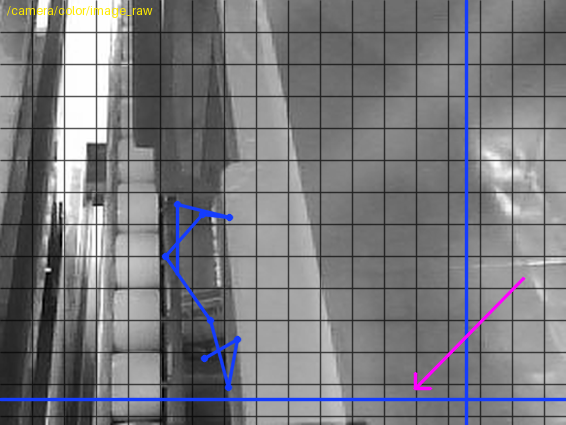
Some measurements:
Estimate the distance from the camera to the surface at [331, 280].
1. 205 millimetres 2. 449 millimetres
2.

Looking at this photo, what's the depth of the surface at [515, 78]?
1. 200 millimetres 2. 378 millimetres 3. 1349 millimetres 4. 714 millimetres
2.

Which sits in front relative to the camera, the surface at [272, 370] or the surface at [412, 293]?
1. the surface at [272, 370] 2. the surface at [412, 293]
1.

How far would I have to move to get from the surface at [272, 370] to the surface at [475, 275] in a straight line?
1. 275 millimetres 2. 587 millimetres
1.

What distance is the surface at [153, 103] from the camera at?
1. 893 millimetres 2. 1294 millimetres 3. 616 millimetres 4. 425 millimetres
4.

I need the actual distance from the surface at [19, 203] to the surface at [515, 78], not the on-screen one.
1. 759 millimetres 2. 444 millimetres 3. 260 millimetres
3.

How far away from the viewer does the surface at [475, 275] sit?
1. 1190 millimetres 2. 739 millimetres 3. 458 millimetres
3.

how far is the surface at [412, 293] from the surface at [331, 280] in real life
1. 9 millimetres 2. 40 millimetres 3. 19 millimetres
2.

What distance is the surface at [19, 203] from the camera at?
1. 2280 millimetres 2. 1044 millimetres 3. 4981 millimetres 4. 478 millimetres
4.

